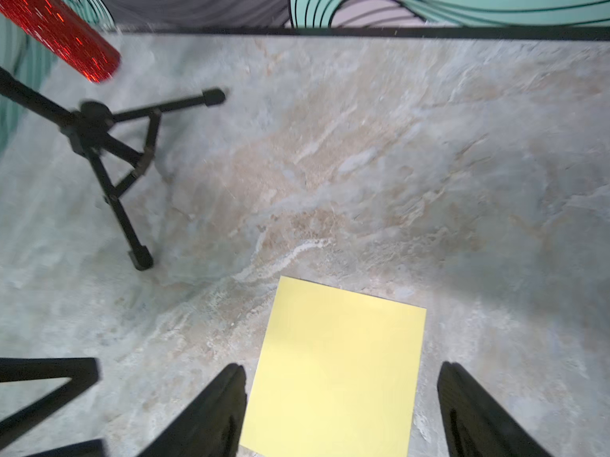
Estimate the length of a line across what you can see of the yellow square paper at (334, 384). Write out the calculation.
Actual size ≈ 11.7 cm
Edge pixels: (257, 367), (414, 402)
Size in pixels = sqrt((414 - 257)^2 + (402 - 367)^2) = 161 px
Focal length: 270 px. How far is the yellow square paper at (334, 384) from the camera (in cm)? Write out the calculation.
Distance = focal length * actual size / size in pixels = 270 * 11.7 / 161 = 19.6 cm
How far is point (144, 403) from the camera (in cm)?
22.9
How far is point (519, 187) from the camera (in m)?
0.19
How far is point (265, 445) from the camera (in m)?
0.19
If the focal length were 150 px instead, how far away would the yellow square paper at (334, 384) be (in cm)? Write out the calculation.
Distance = focal length * actual size / size in pixels = 150 * 11.7 / 161 = 10.9 cm
